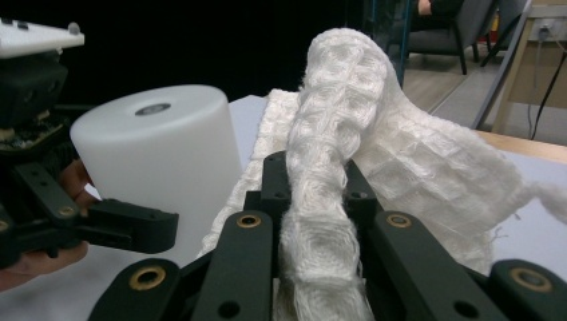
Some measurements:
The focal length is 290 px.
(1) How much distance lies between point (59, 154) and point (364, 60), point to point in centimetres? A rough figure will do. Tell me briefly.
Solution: ~18 cm
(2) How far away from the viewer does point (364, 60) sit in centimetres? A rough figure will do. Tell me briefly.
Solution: About 10 cm.
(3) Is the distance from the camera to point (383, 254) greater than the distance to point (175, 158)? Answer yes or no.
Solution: no
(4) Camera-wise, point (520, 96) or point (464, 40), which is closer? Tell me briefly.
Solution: Point (520, 96), I think.
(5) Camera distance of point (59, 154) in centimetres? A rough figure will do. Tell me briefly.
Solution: It's about 17 cm away.
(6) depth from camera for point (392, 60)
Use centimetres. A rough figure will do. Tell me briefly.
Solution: 180 cm.
